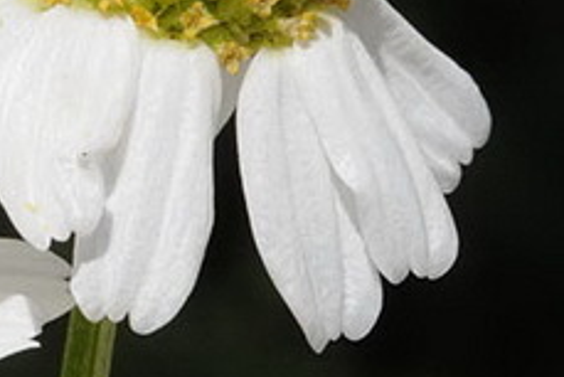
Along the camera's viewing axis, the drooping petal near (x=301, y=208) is 13.6 centimetres out.
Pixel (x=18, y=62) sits 13.7 centimetres from the camera.
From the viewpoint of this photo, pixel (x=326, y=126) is 13.7 centimetres away.
